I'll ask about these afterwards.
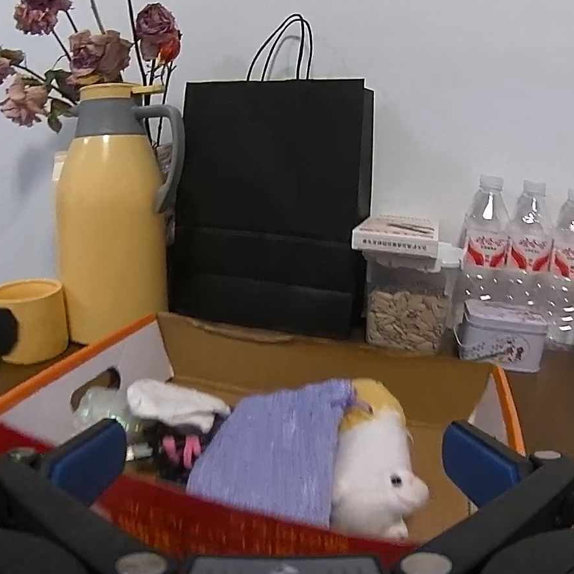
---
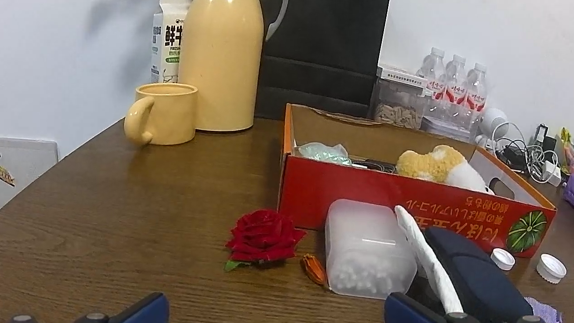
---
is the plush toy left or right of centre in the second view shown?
right
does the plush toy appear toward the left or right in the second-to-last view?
right
